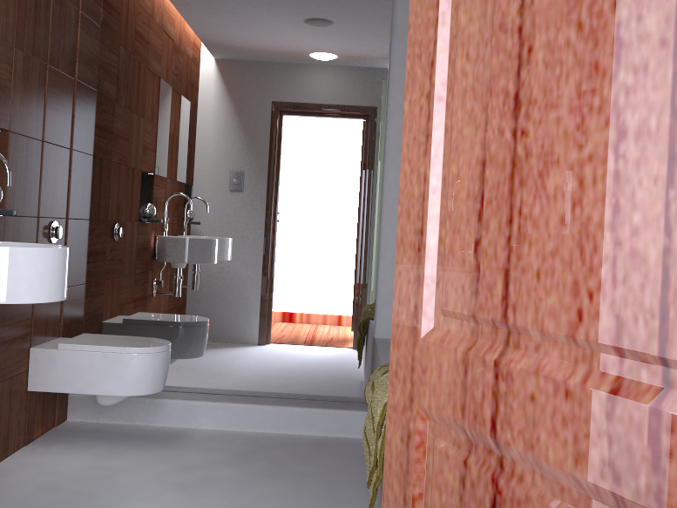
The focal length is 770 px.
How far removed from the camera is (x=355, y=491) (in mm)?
2925

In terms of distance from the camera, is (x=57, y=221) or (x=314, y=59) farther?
(x=314, y=59)

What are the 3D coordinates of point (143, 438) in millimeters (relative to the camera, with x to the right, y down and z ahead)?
(-865, 817, 3453)

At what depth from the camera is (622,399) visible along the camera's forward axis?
2.35ft

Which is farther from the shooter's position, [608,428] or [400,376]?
[400,376]

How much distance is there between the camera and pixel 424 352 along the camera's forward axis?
1.04 m

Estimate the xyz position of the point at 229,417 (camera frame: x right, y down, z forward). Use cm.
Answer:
(-51, 77, 368)

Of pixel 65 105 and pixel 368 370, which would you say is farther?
pixel 368 370

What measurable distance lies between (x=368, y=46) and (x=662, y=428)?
10.9ft

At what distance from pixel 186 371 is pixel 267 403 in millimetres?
451

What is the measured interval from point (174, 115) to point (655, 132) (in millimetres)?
3342

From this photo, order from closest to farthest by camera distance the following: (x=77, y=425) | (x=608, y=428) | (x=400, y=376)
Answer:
(x=608, y=428) → (x=400, y=376) → (x=77, y=425)

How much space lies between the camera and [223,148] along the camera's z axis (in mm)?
3801

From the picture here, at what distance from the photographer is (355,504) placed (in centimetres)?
278

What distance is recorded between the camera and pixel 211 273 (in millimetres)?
3819

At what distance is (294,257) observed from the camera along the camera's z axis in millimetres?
3812

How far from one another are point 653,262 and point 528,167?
0.21m

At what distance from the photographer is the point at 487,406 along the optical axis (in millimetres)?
908

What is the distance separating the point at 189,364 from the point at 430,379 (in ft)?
9.72

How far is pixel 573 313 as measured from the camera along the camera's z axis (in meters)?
0.79

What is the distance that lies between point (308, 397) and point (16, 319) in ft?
4.72

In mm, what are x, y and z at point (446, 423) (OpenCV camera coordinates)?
(138, 216, 994)

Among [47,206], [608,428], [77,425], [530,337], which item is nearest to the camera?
[608,428]
